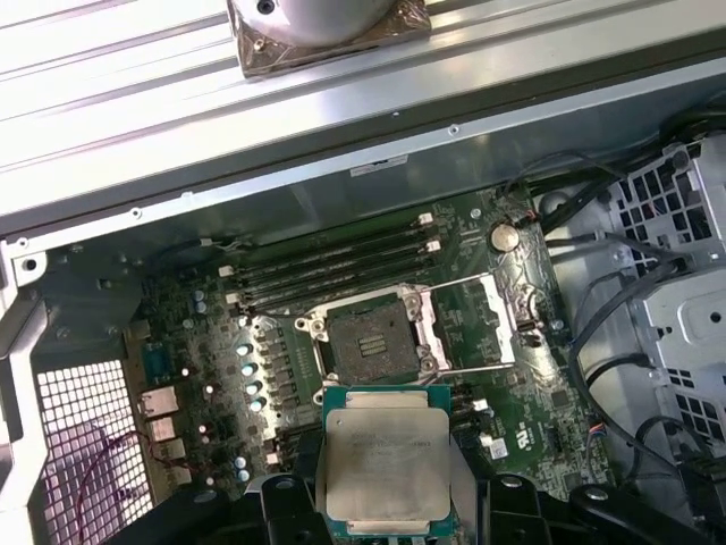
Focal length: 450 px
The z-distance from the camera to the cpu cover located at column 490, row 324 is 13.0 inches.
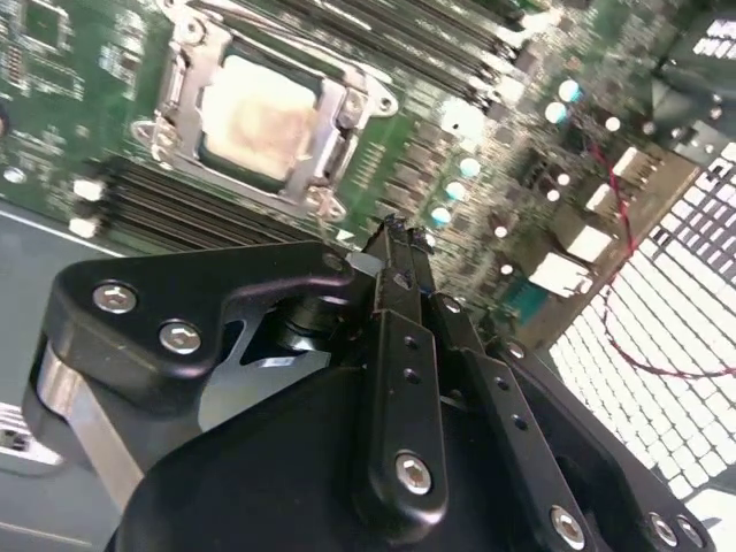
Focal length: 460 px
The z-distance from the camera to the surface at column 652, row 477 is 3.5 inches.
